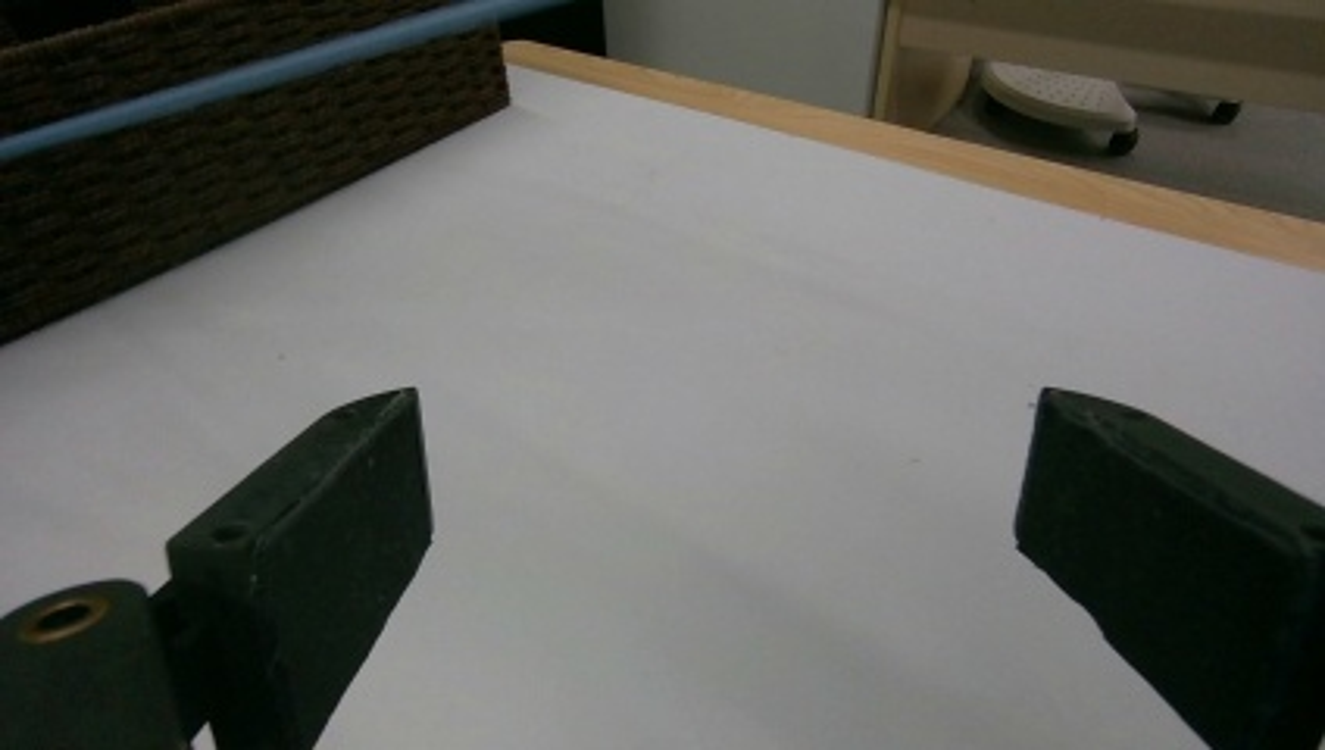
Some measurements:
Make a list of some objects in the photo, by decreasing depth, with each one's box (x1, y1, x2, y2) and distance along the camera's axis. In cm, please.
1. beige office chair: [981, 62, 1241, 156], 152.5 cm
2. brown wicker basket: [0, 0, 509, 344], 35.5 cm

